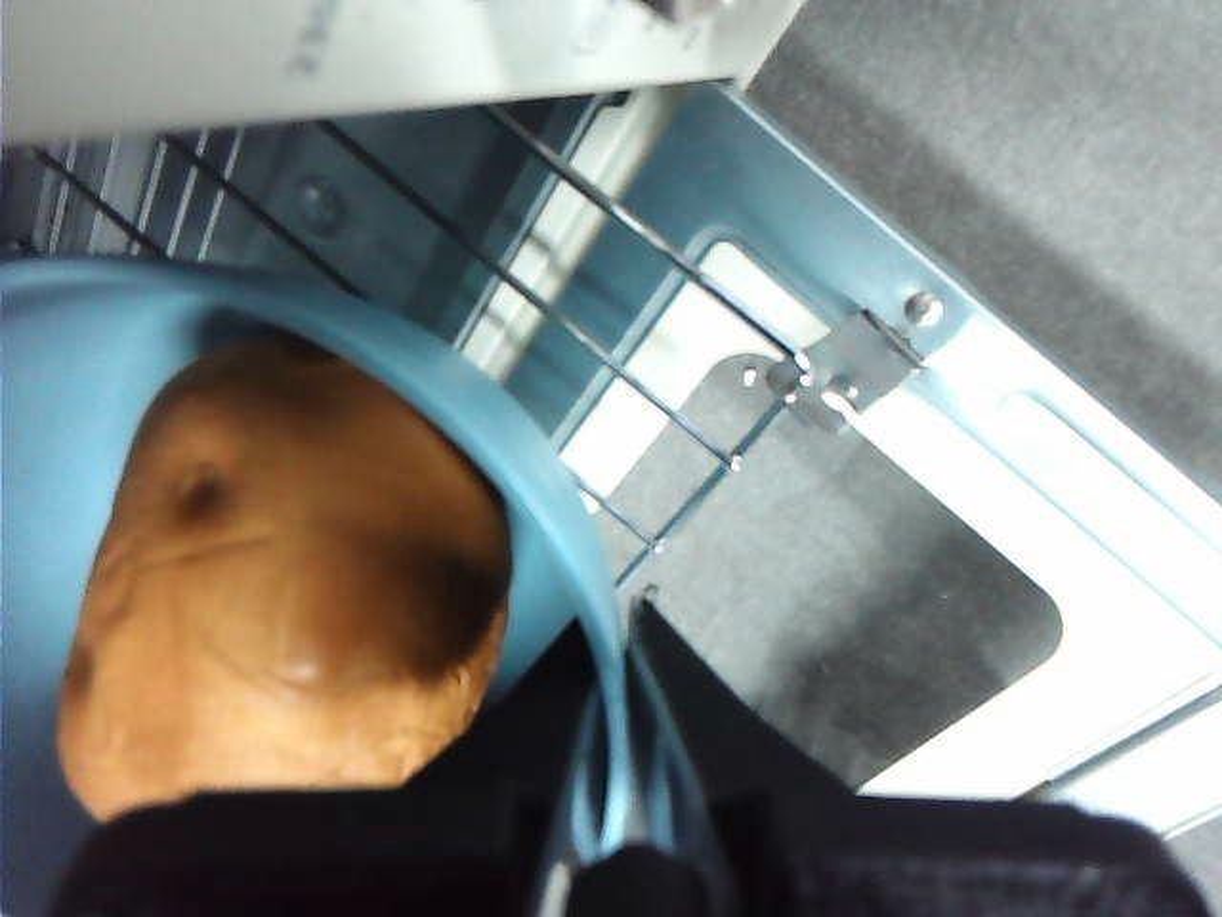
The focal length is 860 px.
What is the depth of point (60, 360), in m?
0.126
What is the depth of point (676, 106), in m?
0.165
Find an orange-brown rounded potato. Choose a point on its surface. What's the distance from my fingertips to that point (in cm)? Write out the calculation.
Where the fingertips would meet: at (625, 621), depth: about 13.4 cm
Orange-brown rounded potato: at (291, 625), depth: about 10.6 cm
Forward = object depth - fingertip depth = 10.6 - 13.4 = -2.8 cm
Right of the fingertips: about -4.1 cm
Down from the fingertips: about -0.5 cm
Straight-line distance = sqrt(forward^2 + right^2 + down^2) = sqrt((-2.8)^2 + (-4.1)^2 + (-0.5)^2) = 5.0 cm
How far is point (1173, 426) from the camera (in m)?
0.187
